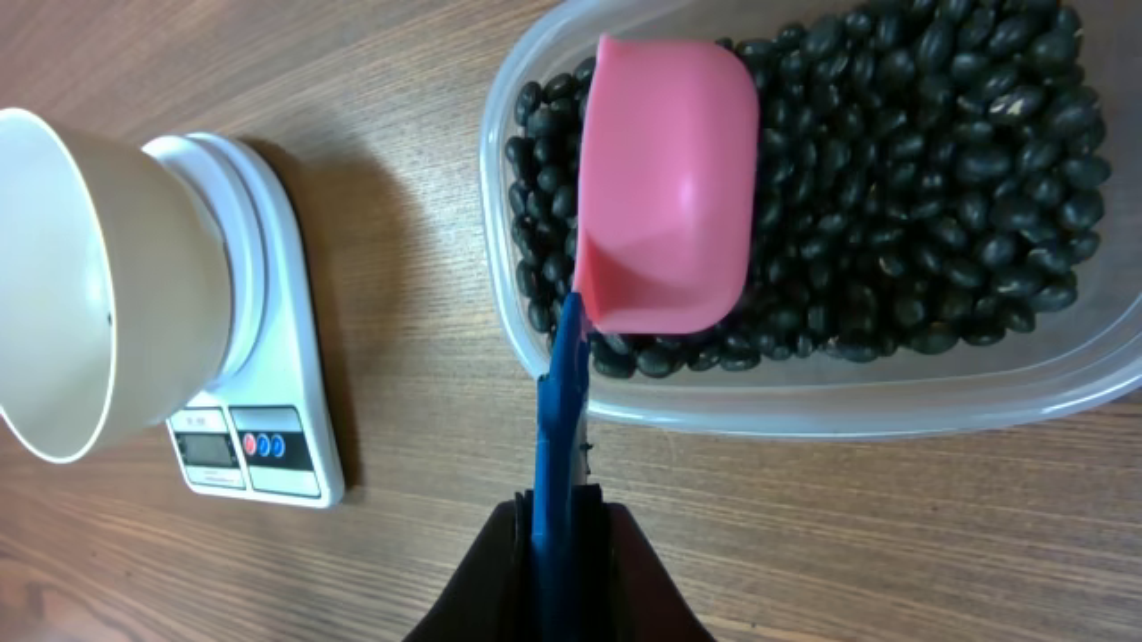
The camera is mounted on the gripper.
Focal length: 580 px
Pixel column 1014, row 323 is 1.7 inches above the work surface.
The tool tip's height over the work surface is 5.4 inches.
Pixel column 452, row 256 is 0.0 inches above the work surface.
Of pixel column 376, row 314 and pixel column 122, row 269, pixel column 122, row 269 is higher.
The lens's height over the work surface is 8.5 inches.
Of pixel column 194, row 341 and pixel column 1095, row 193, pixel column 194, row 341 is higher.
